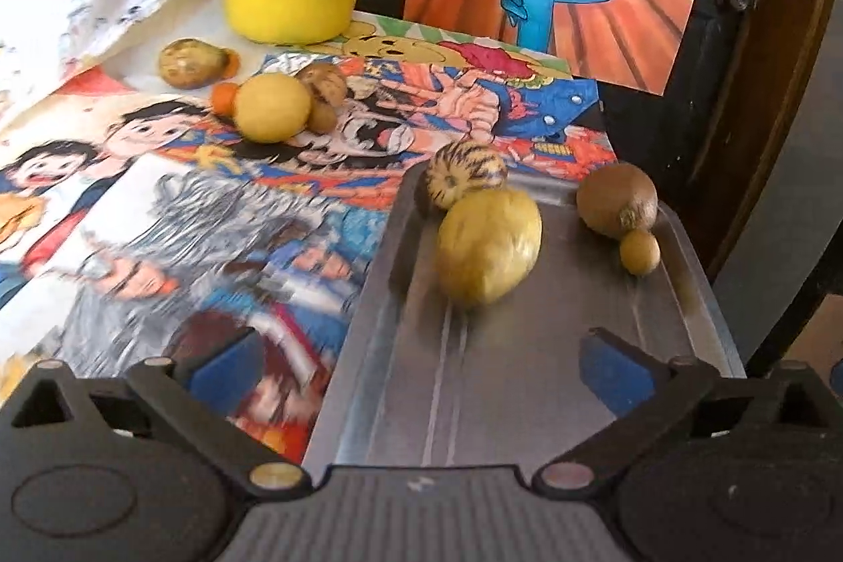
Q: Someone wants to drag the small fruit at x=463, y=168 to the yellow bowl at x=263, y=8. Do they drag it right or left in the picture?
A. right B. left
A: B. left
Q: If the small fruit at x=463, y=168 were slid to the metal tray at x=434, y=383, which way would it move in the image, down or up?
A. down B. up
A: A. down
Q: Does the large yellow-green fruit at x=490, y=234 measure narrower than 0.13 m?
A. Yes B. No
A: A. Yes
